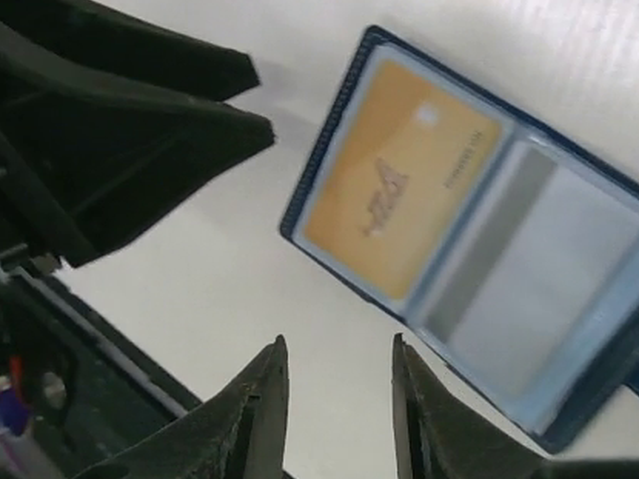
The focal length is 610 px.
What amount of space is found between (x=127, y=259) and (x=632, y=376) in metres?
0.306

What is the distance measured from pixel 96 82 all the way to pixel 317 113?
0.116 metres

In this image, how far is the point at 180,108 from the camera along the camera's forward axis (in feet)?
0.679

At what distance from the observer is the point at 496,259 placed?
0.226 metres

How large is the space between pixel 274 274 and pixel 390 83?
4.56 inches

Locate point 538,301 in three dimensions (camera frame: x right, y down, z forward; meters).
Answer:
(0.081, 0.023, 0.218)

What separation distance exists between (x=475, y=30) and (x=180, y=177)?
4.87 inches

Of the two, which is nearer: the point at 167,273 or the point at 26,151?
the point at 26,151

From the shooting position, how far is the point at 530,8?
21.6 centimetres

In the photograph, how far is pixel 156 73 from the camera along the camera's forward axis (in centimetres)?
24.0

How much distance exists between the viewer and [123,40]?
8.97 inches

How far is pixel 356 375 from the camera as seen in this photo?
288mm

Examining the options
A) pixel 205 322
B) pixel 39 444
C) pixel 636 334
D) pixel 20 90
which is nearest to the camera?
pixel 20 90

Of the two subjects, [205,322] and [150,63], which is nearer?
[150,63]

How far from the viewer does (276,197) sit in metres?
0.307

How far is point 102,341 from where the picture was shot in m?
0.435

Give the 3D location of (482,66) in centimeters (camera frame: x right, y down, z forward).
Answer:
(6.2, -6.6, 23.0)

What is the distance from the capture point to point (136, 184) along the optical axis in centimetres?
21.9

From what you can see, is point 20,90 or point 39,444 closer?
point 20,90

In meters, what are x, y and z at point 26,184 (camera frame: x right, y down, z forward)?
(-0.087, -0.016, 0.188)

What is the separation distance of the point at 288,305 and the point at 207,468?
0.235 metres

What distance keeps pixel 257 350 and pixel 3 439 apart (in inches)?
14.21

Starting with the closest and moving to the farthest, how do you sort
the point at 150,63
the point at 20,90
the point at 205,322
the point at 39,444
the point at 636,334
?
the point at 20,90 < the point at 636,334 < the point at 150,63 < the point at 205,322 < the point at 39,444
